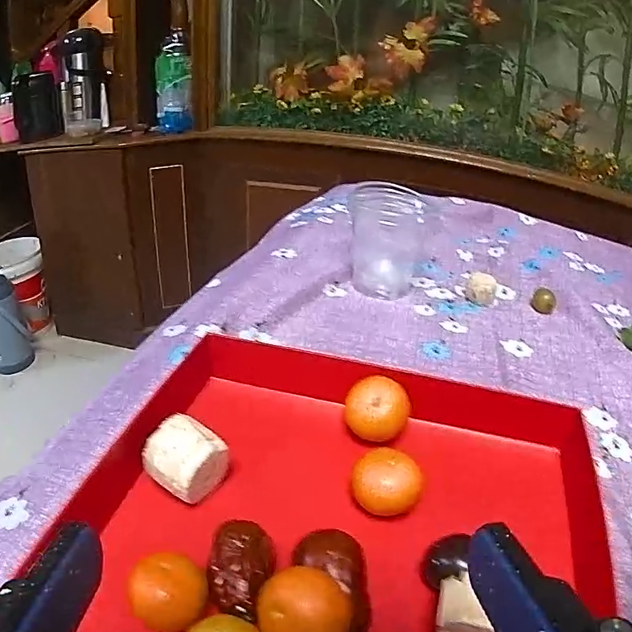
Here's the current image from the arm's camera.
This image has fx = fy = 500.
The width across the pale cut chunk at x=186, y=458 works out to 40 millimetres.
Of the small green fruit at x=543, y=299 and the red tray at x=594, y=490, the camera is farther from the small green fruit.
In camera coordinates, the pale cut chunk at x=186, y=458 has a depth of 221 millimetres.
